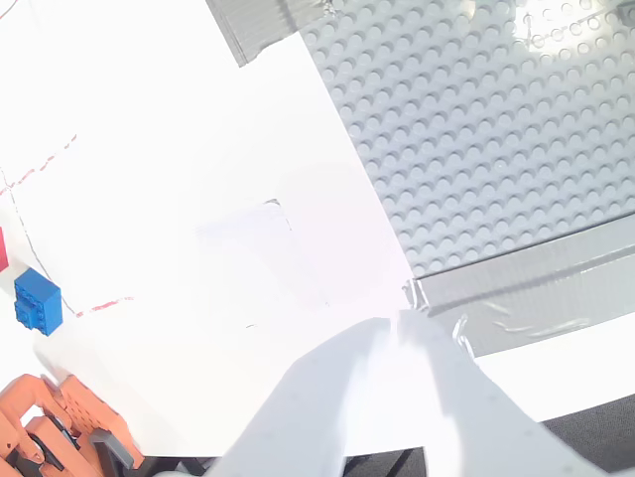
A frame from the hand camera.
Of the loose blue brick at [37, 301] and the point at [97, 130], nearest the camera position is the point at [97, 130].
In this photo, of the point at [396, 18] and the point at [41, 119], the more distant one is the point at [41, 119].
Of the point at [608, 208] and the point at [192, 378], the more distant from the viewpoint is the point at [192, 378].
The camera is separated from the point at [33, 43] by 23.8 cm.
The vector from the loose blue brick at [37, 301] to the point at [608, 208] has a length of 32.6 cm.
